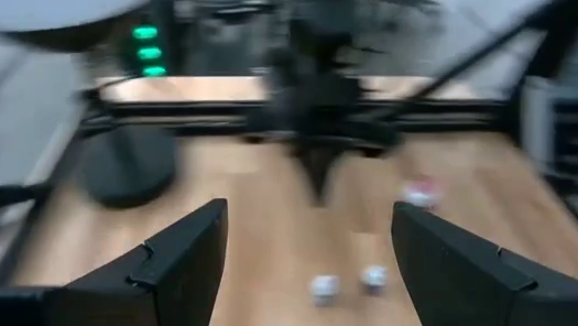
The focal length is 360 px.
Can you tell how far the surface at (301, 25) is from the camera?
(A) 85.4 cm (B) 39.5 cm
(B)
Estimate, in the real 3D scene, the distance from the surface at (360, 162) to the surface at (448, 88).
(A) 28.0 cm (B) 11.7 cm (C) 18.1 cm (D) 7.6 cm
(A)
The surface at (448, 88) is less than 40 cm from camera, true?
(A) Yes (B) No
(B)
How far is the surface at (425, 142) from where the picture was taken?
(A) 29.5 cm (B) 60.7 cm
(B)
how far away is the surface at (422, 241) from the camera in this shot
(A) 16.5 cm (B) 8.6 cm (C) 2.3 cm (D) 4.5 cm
(B)
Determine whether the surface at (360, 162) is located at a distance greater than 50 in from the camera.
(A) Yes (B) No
(B)
